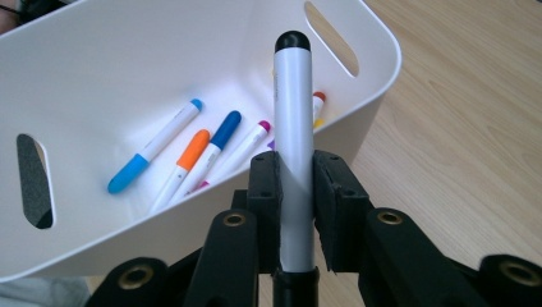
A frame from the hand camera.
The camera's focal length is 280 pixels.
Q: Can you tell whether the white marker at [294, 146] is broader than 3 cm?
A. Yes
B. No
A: B
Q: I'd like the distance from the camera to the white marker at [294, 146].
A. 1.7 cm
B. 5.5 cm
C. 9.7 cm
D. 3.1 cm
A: C
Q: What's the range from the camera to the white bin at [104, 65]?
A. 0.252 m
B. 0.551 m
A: A
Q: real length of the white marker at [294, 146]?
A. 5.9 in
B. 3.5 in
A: B
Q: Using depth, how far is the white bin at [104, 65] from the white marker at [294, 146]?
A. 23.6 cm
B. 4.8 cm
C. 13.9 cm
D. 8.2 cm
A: A
